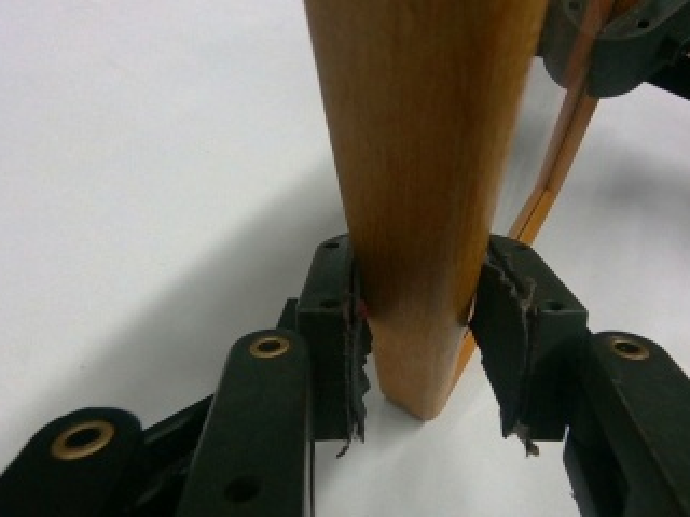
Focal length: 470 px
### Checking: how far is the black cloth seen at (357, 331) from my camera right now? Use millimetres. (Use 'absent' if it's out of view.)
absent

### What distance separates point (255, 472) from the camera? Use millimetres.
50 mm

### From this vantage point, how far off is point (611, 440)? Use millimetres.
56 mm

